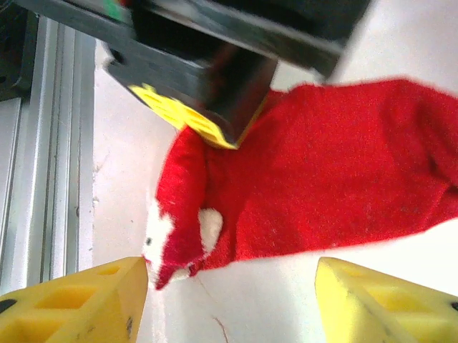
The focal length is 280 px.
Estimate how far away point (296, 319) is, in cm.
12.7
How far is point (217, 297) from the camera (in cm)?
13.5
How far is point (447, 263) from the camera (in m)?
0.125
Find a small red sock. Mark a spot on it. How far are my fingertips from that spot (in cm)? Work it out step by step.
Where the fingertips would meet: pixel (231, 271), depth ≈ 9.4 cm
Small red sock: pixel (330, 164), depth ≈ 14.8 cm
Ahead = object depth - fingertip depth = 14.8 - 9.4 = 5.4 cm
Right of the fingertips ≈ 5.3 cm
Down from the fingertips ≈ -3.7 cm
Straight-line distance = sqrt(ahead^2 + right^2 + down^2) = sqrt(5.4^2 + 5.3^2 + (-3.7)^2) = 8.4 cm
